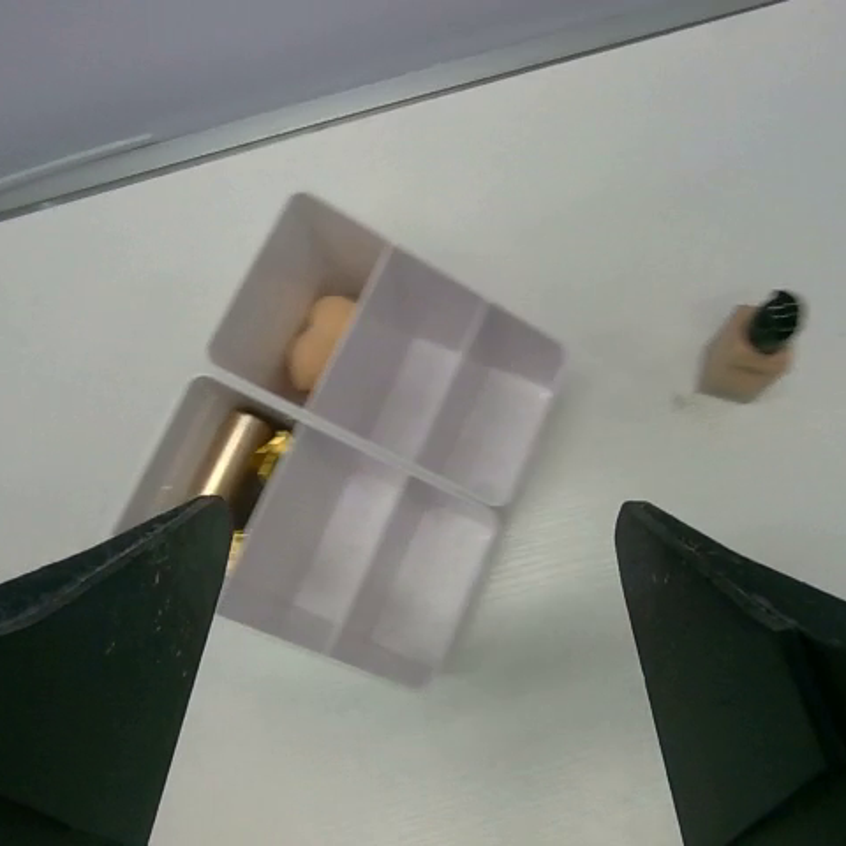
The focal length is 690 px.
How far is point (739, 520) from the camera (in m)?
0.39
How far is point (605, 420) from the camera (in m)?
0.41
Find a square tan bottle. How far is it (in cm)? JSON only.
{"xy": [749, 351], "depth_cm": 35.8}
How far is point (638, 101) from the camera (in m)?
0.46
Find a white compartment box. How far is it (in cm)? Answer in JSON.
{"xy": [374, 520], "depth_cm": 40.6}
